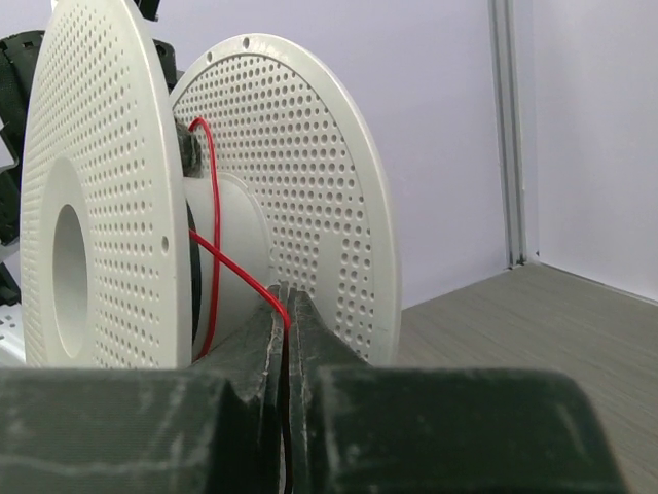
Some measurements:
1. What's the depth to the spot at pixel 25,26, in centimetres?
57.1 centimetres from the camera.
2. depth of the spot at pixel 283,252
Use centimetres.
16.6 centimetres from the camera.
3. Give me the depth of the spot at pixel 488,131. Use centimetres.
The spot at pixel 488,131 sits about 90.1 centimetres away.
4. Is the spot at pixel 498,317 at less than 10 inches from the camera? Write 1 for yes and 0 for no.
0
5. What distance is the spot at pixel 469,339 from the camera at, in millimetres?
I'd say 706 millimetres.
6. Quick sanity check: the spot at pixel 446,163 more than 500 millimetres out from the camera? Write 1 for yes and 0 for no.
1
